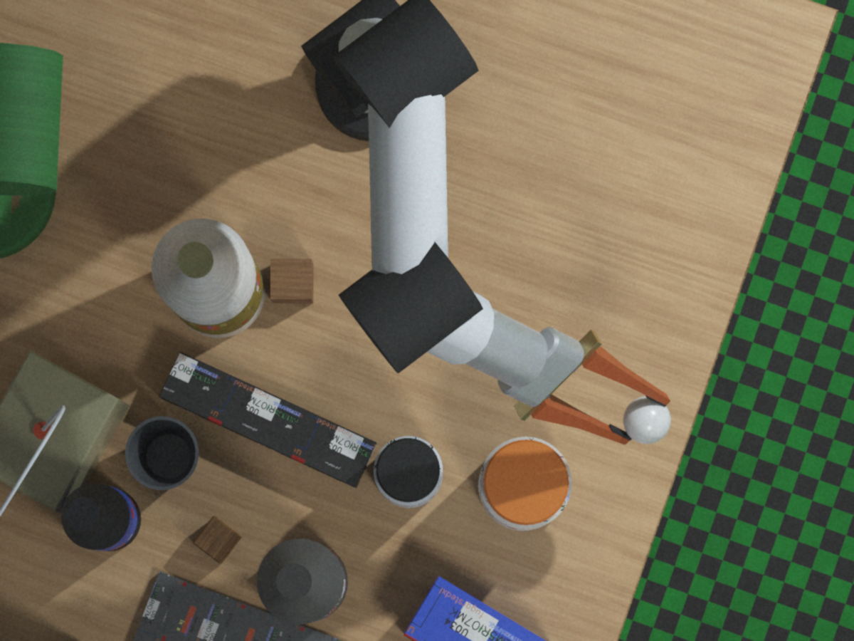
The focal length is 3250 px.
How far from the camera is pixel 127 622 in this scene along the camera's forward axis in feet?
10.082

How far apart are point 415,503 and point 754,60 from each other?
0.546 meters

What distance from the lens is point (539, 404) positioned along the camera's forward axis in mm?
2836

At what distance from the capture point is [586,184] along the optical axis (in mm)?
3105

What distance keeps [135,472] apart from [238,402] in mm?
120

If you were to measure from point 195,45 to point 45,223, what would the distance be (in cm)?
22.3

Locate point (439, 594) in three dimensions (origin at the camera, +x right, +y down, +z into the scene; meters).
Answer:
(0.011, 0.252, 2.999)

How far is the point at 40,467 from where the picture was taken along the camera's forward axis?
9.756ft

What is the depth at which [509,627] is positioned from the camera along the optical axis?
299.6 centimetres

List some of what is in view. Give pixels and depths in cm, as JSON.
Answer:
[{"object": "jar", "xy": [408, 471], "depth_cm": 295.4}, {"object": "bottle", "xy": [302, 581], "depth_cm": 277.5}]

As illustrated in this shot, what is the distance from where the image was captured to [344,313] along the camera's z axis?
3096mm

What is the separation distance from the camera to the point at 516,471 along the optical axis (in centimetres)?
295.9

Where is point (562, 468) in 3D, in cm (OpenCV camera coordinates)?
(12.3, 13.5, 295.9)

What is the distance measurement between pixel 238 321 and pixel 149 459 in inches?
7.10

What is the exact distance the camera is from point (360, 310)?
2664 millimetres
